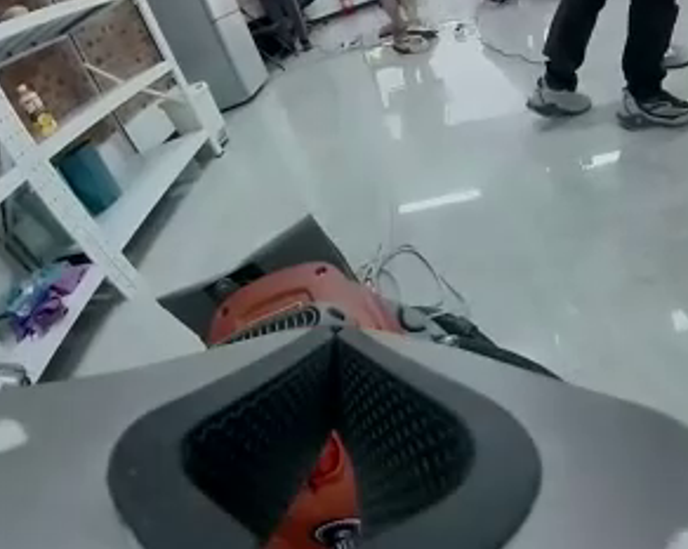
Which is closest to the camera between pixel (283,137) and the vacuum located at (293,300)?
The vacuum located at (293,300)
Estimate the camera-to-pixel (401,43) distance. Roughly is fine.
Approximately 2.0 m
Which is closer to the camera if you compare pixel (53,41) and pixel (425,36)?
Pixel (53,41)
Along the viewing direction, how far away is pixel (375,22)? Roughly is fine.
Approximately 3.0 m
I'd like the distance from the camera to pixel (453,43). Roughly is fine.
Approximately 1.9 m
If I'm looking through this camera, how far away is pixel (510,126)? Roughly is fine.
Approximately 1.1 m
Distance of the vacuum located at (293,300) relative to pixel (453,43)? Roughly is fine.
Approximately 2.2 m
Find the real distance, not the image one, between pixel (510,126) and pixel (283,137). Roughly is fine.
Approximately 1.1 m
